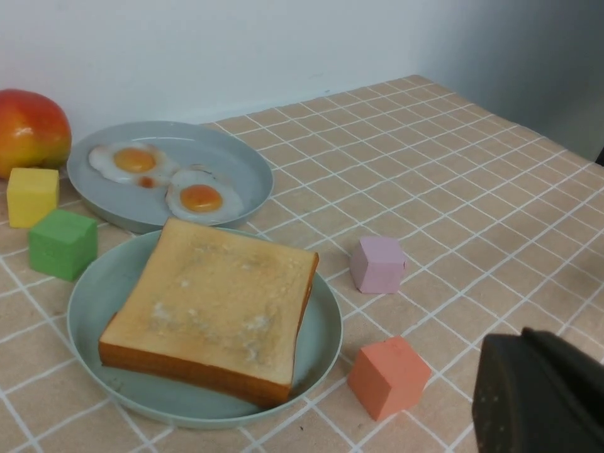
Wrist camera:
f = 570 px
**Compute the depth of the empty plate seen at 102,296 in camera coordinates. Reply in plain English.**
The camera sees the empty plate seen at 102,296 at a depth of 40.5 cm.

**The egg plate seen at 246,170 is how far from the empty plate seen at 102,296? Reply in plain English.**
The segment joining the empty plate seen at 102,296 and the egg plate seen at 246,170 has a length of 22.7 cm.

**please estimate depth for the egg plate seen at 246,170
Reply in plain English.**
The camera is separated from the egg plate seen at 246,170 by 58.5 cm.

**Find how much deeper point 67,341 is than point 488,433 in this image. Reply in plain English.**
The depth gap between point 488,433 and the farther point 67,341 is 26.7 cm.

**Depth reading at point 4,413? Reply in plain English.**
The estimated depth of point 4,413 from the camera is 32.5 cm.

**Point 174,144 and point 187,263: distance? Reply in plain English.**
The actual distance between point 174,144 and point 187,263 is close to 24.1 cm.

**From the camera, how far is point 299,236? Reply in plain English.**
From the viewpoint of this photo, point 299,236 is 52.2 cm away.

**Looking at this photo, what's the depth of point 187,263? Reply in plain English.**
In camera coordinates, point 187,263 has a depth of 39.0 cm.

